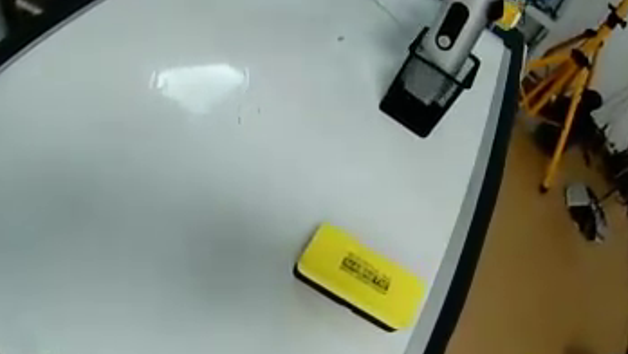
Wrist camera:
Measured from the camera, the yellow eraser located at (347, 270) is 31.3 centimeters away.
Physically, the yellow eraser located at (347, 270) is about 11.0 centimeters in length.
